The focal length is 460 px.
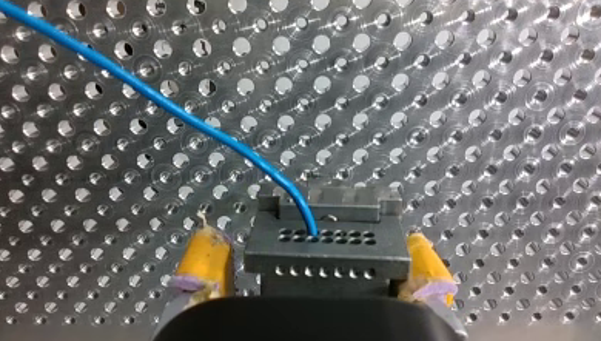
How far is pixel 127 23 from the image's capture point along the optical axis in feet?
0.747

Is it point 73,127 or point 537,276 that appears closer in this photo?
point 73,127

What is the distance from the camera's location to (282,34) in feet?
0.743

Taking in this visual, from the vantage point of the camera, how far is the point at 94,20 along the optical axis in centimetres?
22.8

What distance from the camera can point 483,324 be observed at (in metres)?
0.287

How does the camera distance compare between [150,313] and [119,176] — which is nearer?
[119,176]

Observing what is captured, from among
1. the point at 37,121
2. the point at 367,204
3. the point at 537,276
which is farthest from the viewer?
the point at 537,276

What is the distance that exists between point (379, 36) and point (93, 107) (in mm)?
151

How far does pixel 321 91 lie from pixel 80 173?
14.1 cm

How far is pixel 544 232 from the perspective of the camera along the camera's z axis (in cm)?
26.1

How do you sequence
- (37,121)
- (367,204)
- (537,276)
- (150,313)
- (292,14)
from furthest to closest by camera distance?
(150,313) → (537,276) → (37,121) → (292,14) → (367,204)

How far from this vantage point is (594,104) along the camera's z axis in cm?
23.3

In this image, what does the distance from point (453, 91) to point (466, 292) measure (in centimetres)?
12.4

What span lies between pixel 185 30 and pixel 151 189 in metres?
0.090

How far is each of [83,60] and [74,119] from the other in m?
0.032

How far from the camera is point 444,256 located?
269 mm

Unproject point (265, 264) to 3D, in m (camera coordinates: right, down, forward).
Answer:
(-0.010, 0.026, 0.130)

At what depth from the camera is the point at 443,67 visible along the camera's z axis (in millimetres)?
229

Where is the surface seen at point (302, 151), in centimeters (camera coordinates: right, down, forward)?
(0.1, -1.0, 24.8)

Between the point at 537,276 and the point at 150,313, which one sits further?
the point at 150,313

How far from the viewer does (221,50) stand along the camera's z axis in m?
0.230

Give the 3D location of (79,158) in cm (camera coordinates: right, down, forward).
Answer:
(-12.1, -0.7, 25.7)

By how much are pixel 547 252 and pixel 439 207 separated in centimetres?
7.0
